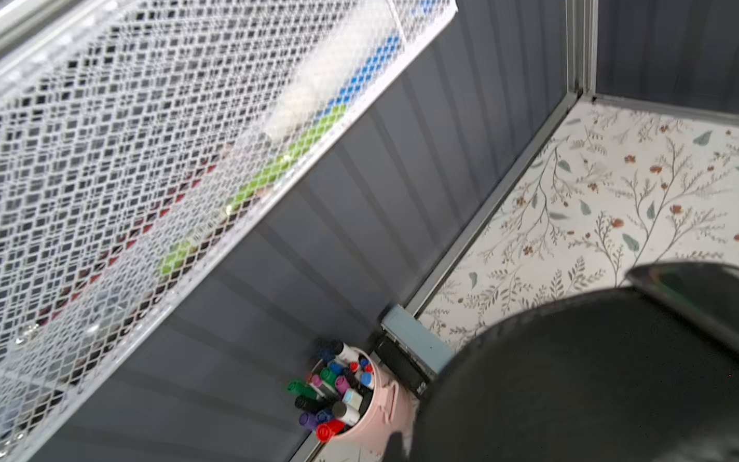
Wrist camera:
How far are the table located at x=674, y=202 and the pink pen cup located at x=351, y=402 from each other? I'd say 493 mm.
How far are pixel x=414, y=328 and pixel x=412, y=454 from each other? I'd say 397 mm.
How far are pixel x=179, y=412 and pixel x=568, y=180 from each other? I'd say 597 mm.
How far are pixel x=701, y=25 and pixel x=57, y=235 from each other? I'd say 749 mm.
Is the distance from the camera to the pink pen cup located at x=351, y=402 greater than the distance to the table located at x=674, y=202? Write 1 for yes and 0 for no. 0
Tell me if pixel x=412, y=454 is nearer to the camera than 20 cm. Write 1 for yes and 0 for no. 1
